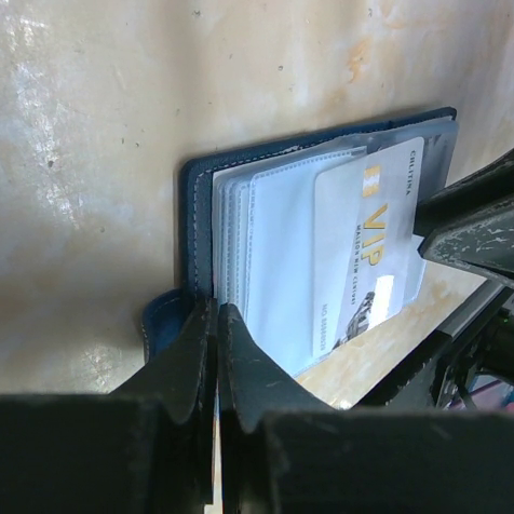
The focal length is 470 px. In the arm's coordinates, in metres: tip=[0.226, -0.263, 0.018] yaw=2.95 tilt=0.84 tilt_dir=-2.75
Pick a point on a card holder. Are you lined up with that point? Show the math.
Card holder: pixel (167, 311)
Spot straight below the gripper: (198, 305)
Offset right in the image ≈ -0.015 m
Offset up in the image ≈ 0.005 m
Image right, in the arm's axes = (cos(yaw), sin(yaw)) = (cos(2.95), sin(2.95)) = (-0.982, 0.190)
Image up, in the arm's axes = (-sin(yaw), cos(yaw)) = (-0.190, -0.982)
Move = offset right × image right + offset up × image up = -0.015 × (-0.982, 0.190) + 0.005 × (-0.190, -0.982) = (0.014, -0.008) m
Target = tip + move = (0.226, -0.263) + (0.014, -0.008) = (0.240, -0.271) m
Distance to move = √(0.014² + (-0.008)²) = 0.016 m
Lined up (within 0.02 m)? 0.016 < 0.02, so yes
